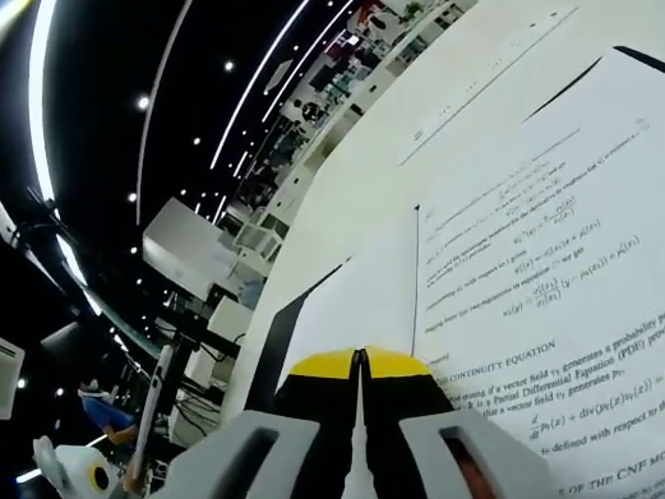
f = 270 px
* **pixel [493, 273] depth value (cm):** 10
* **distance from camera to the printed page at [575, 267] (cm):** 7
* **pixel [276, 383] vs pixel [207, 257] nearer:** pixel [276, 383]
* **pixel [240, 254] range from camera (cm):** 340
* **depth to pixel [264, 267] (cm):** 342
